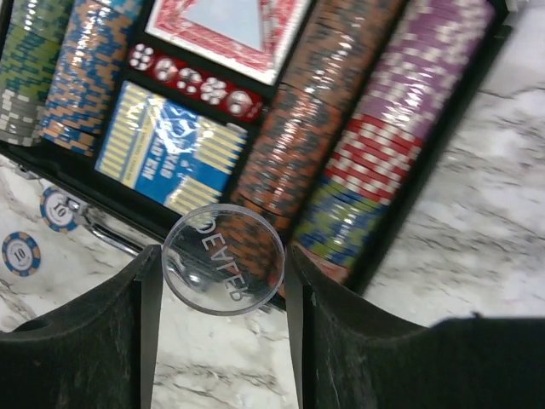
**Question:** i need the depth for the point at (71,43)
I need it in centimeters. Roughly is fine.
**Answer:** 22 centimeters or so.

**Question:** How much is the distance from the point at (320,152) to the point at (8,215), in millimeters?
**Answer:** Close to 275 millimeters.

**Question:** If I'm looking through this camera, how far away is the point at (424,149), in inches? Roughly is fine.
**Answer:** About 8 inches.

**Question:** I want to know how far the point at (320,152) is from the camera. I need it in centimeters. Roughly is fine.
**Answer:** Roughly 21 centimeters.

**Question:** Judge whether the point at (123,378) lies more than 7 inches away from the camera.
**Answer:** no

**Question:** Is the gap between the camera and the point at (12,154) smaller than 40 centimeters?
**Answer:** yes

